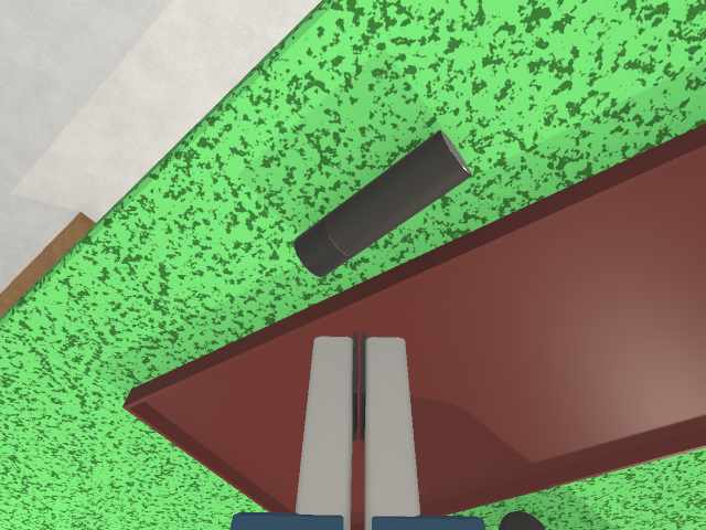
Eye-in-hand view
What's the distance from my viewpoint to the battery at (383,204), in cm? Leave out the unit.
15.4
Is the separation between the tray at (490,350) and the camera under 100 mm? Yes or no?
No.
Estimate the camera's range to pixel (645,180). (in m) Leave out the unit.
0.163
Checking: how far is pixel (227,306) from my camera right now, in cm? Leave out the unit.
20.5
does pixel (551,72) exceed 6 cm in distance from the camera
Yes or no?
Yes.
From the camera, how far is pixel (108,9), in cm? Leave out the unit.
86.4
